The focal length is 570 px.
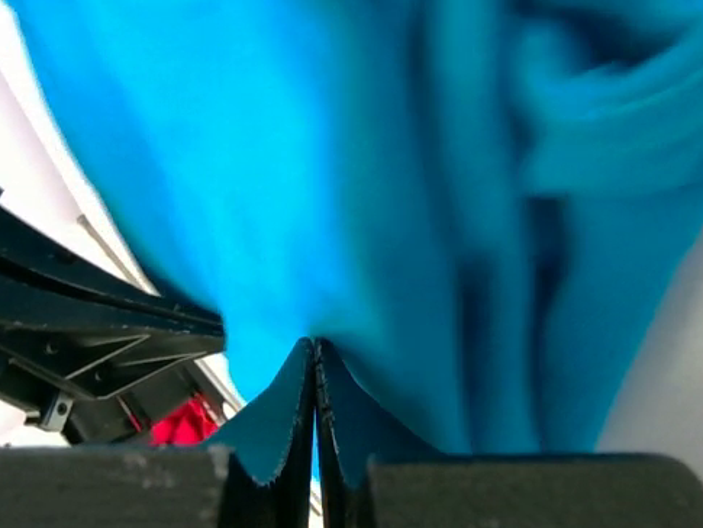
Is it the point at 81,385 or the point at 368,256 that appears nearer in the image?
the point at 368,256

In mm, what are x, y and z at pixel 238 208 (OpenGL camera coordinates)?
(-29, 14, -143)

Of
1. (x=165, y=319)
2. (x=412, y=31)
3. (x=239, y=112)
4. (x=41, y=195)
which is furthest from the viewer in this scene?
(x=41, y=195)

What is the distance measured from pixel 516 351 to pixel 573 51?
0.200ft

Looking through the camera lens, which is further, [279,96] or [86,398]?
[86,398]

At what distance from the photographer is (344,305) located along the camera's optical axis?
0.125 metres

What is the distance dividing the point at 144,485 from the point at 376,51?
3.20 inches

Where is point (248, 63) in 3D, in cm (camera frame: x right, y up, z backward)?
(-2.0, 3.9, -11.1)

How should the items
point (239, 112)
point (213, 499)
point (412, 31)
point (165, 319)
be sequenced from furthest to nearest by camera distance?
point (165, 319), point (239, 112), point (412, 31), point (213, 499)

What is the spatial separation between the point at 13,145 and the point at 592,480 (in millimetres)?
780

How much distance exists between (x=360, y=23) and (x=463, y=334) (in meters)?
0.067

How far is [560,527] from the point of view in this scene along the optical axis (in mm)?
32

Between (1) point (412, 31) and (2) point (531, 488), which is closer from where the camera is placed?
(2) point (531, 488)

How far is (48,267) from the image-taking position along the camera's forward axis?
23.8 centimetres

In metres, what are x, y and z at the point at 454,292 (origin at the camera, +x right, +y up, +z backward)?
(0.021, -0.006, -0.119)

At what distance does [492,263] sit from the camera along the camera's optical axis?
4.36 inches

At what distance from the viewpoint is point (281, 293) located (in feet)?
0.483

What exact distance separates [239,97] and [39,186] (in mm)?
709

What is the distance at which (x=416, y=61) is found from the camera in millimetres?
98

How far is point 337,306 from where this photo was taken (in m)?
0.128

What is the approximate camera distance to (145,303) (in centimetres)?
24.5

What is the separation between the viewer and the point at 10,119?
652 mm

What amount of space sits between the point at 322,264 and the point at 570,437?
2.93 inches
